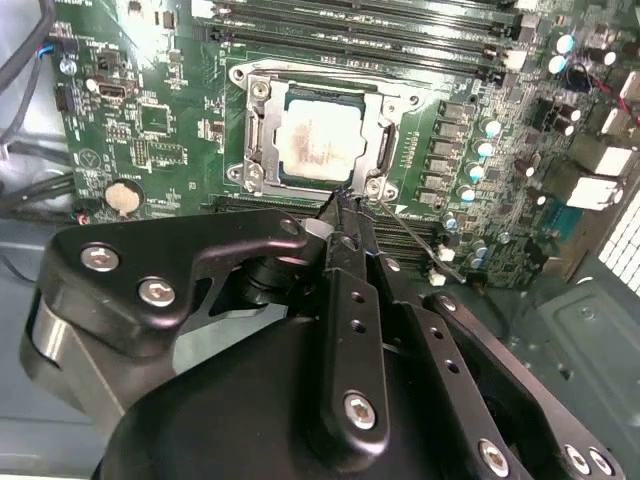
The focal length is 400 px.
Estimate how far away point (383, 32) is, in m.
0.194
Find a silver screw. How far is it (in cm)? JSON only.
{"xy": [98, 259], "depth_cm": 6.9}
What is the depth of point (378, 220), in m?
0.247
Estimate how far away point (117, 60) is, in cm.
20.1
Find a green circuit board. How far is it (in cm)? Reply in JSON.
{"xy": [152, 99], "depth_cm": 21.2}
